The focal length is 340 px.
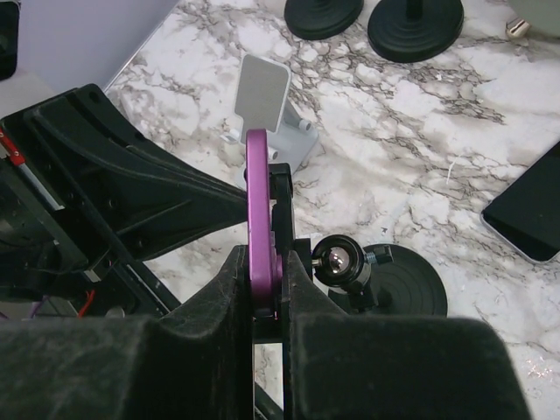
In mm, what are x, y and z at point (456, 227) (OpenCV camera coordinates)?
(174, 15, 343)

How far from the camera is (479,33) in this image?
39.9cm

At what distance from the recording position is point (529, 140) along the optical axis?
346mm

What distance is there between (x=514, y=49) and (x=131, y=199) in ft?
1.409

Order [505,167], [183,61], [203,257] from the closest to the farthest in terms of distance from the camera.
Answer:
1. [505,167]
2. [203,257]
3. [183,61]

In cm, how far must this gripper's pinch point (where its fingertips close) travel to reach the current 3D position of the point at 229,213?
6.2

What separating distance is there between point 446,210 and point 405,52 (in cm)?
19.9

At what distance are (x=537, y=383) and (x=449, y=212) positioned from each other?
0.164 m

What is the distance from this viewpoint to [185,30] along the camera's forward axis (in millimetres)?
565

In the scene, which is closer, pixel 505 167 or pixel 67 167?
pixel 67 167

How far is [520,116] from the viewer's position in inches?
14.01

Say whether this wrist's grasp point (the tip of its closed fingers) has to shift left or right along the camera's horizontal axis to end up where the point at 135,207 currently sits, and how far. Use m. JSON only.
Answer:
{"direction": "left", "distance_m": 0.082}

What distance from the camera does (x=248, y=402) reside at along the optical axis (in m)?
0.095

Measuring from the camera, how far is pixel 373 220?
0.372 metres

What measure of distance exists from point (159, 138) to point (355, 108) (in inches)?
11.28

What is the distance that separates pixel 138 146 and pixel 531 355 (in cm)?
35.3

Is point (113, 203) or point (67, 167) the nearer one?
point (67, 167)

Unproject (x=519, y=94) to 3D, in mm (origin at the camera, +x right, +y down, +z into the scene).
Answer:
(254, -126, 363)

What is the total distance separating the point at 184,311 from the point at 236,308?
0.012 metres

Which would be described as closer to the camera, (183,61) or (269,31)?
(269,31)

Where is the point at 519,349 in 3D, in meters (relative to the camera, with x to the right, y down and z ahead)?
(0.207, 0.120, 0.297)

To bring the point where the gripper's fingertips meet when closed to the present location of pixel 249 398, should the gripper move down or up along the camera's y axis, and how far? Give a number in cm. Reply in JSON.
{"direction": "down", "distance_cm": 3.5}

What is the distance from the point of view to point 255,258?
109mm

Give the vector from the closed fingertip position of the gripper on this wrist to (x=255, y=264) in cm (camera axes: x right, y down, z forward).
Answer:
(-0.3, -0.3, -4.1)

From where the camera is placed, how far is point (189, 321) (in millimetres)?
73

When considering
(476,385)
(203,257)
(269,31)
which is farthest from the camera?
(269,31)

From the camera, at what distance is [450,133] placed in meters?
0.374
